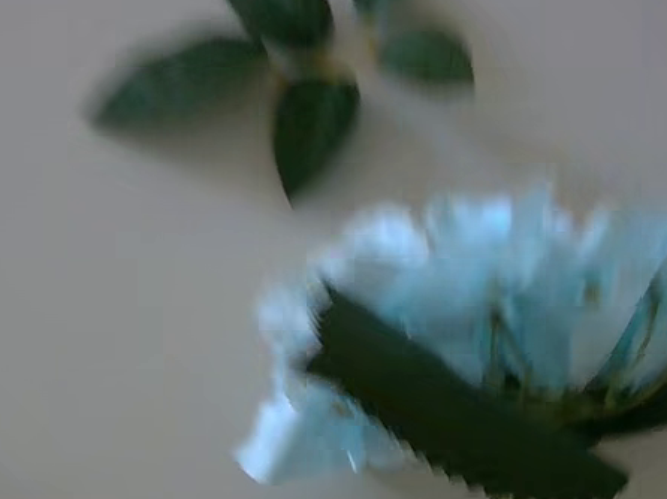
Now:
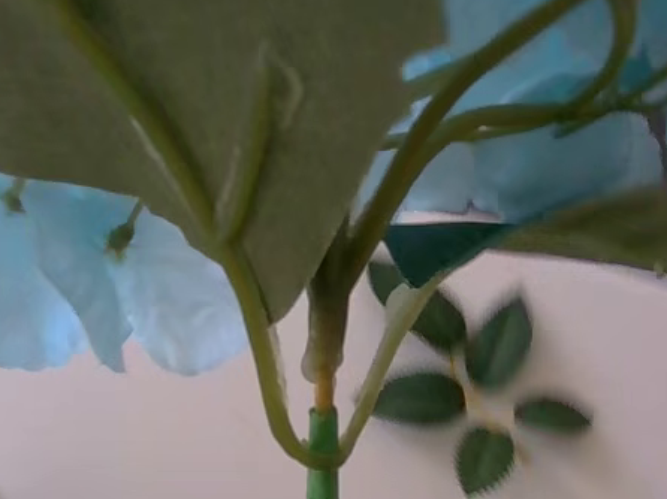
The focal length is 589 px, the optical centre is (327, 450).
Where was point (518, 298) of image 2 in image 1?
out of view
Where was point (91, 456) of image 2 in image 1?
out of view
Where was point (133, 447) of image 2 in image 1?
out of view
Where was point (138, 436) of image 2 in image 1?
out of view
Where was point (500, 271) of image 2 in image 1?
out of view
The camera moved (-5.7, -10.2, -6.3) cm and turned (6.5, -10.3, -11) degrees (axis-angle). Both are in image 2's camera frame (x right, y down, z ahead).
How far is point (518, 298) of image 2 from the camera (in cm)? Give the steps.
In image 1: out of view, so can't triangulate
Estimated depth ≈ 32.8 cm
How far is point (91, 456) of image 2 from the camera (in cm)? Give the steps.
In image 1: out of view, so can't triangulate
Estimated depth ≈ 32.7 cm
